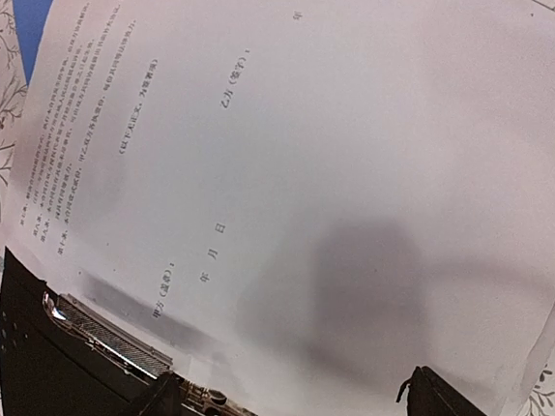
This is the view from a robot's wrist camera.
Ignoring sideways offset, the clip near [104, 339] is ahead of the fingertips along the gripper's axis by 1 inch.
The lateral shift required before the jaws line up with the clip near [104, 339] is 3 inches to the left.
